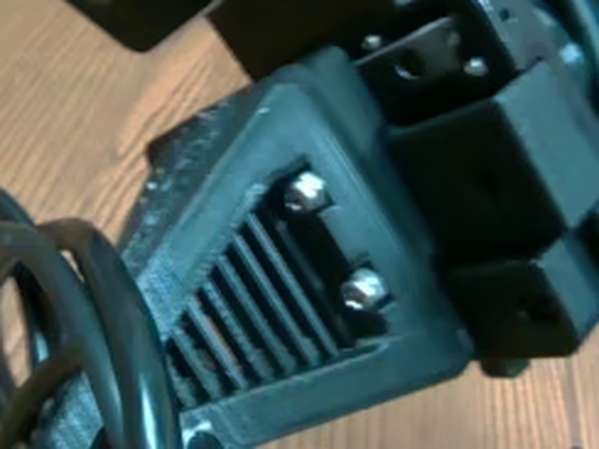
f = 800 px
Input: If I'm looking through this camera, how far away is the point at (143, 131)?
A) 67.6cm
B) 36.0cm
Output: A
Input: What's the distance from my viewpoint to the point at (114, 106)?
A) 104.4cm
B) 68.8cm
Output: B
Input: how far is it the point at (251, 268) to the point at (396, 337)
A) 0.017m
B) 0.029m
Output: B
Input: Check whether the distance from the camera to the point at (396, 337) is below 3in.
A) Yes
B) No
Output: B
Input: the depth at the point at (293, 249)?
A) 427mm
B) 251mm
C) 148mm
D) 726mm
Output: C
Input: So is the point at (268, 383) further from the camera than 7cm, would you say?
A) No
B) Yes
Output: B
